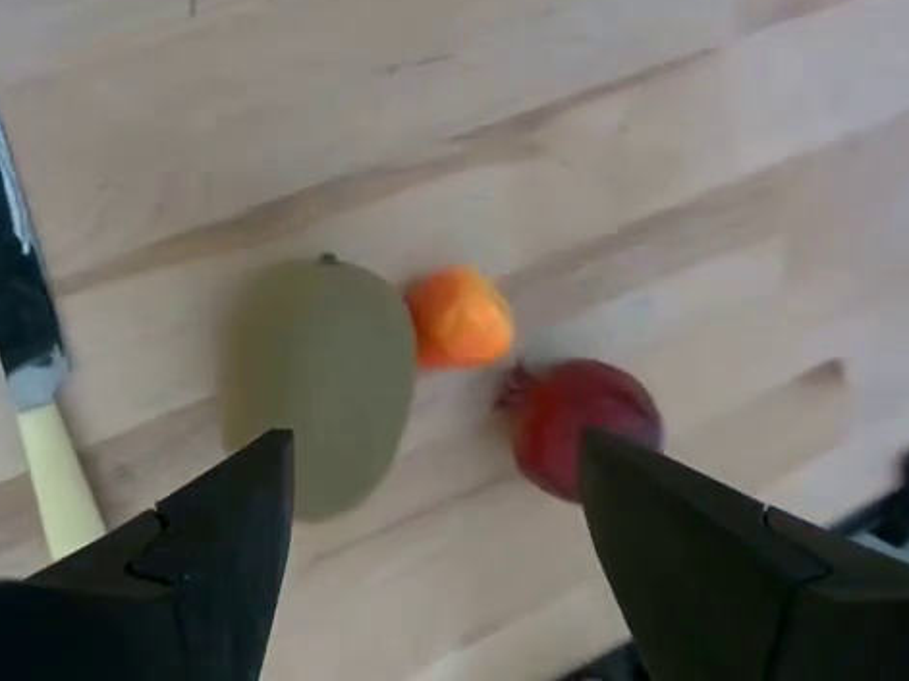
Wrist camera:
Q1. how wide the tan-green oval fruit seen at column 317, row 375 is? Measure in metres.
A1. 0.05 metres or so.

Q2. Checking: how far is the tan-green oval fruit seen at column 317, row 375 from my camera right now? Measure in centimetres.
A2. Its depth is about 15 centimetres.

